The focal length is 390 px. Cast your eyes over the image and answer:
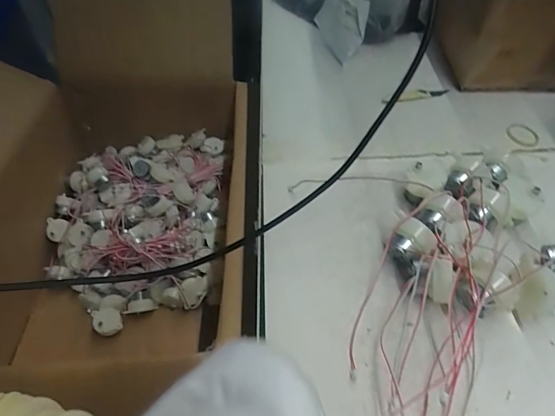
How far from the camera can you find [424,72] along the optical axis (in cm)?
45.5

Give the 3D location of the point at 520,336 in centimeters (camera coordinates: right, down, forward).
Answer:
(15.9, 8.4, 25.6)

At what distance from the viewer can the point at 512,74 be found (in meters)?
0.406

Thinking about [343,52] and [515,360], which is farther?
[343,52]

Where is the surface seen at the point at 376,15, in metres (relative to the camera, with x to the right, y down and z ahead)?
(0.120, -0.235, 0.479)

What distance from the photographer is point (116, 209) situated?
1.760 ft

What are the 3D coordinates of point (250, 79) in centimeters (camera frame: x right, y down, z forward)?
(-4.3, -20.3, 62.0)

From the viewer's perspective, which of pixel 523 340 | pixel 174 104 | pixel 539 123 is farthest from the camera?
pixel 174 104

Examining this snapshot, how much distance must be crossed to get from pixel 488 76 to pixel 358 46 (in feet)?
0.503

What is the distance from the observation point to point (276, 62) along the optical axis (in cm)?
48.6

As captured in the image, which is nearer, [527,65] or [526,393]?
[526,393]

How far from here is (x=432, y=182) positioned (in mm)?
318

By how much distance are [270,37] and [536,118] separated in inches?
12.80

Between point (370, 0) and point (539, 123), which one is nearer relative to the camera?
point (539, 123)

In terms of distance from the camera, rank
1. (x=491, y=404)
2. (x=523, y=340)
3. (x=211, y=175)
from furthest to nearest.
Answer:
1. (x=211, y=175)
2. (x=523, y=340)
3. (x=491, y=404)

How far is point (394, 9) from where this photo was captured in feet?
1.551

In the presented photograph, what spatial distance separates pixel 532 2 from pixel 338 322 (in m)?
0.335

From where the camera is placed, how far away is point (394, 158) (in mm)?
367

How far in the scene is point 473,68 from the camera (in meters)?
0.403

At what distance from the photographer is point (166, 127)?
72.7cm

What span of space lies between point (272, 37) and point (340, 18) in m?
0.089

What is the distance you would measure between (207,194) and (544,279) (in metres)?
0.443

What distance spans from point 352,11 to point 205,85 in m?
0.253
